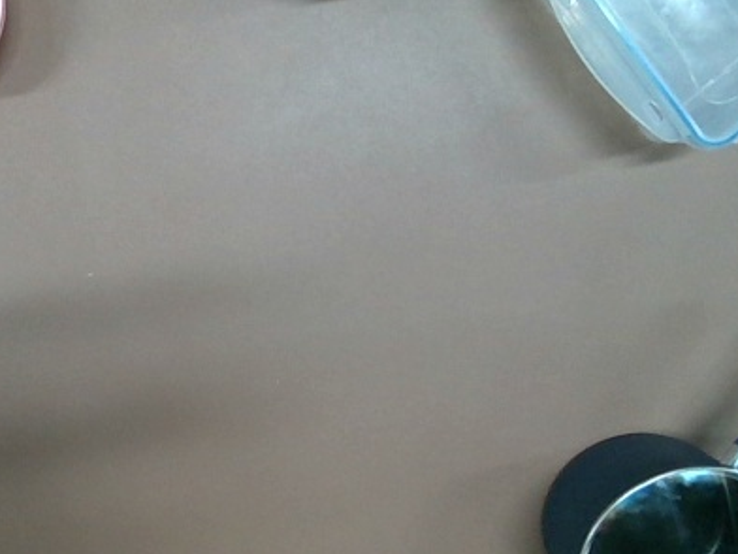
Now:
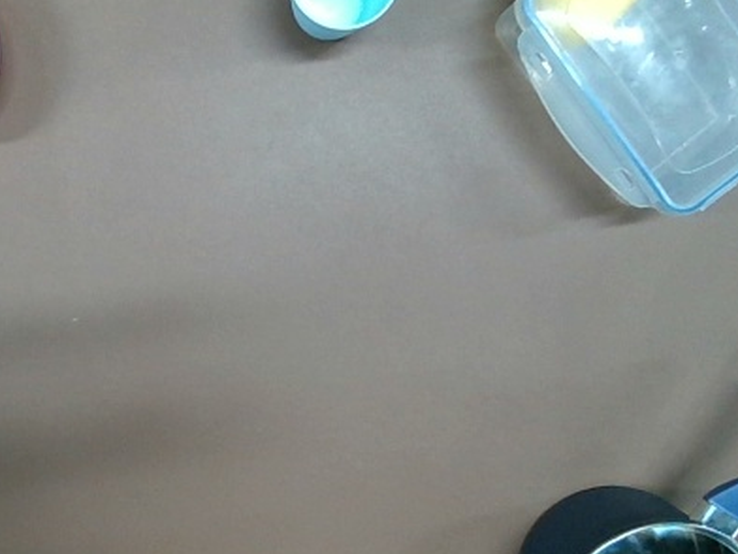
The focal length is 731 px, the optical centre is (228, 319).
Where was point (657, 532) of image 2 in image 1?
[686, 477]
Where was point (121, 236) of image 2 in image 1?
[134, 188]
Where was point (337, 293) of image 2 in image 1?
[356, 240]
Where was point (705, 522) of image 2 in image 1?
[736, 466]
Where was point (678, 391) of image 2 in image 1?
[709, 334]
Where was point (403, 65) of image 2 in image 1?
[420, 1]
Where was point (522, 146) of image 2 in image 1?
[545, 83]
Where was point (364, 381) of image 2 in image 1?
[384, 330]
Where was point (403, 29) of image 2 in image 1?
out of view
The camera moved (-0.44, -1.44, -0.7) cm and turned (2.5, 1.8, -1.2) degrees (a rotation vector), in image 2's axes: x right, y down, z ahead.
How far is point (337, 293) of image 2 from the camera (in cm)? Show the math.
Match in image 1: (356, 240)
Lens distortion: small
Corrected for the turn = (356, 240) rotated by (-2.5, -1.8, 1.2) degrees = (333, 275)
Parallax in y = 275 - 293 = -18 px
Pixels from centre = 275 - 319 = -44 px
Depth = (focal length · move down - pixels from centre · move ahead) / parallax = (731 · (-1.44) - (-44) · (-0.7)) / (-18) = (-1052.64 - 30.8) / (-18) = -1083.44 / (-18) = 60.2 cm
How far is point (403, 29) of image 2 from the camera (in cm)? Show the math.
Match in image 1: out of view, so can't triangulate
Depth by eye ≈ 56.6 cm
